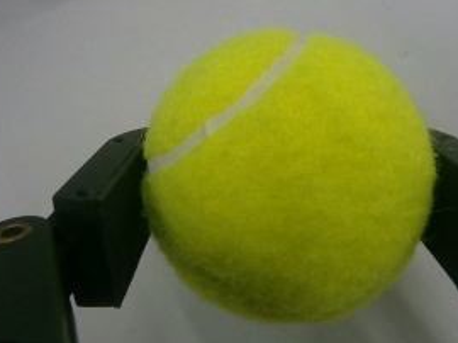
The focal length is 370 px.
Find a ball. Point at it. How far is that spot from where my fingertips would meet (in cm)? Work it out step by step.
Where the fingertips would meet: pixel (281, 180), depth ≈ 11.2 cm
Ball: pixel (289, 180), depth ≈ 6.8 cm
Ahead = object depth - fingertip depth = 6.8 - 11.2 = -4.4 cm
Right of the fingertips ≈ -0.2 cm
Down from the fingertips ≈ -0.3 cm
Straight-line distance = √(ahead² + right² + down²) = √((-4.4)² + (-0.2)² + (-0.3)²) = 4.4 cm
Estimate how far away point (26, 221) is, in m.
0.071
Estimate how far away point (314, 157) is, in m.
0.068
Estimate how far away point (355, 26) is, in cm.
16.1
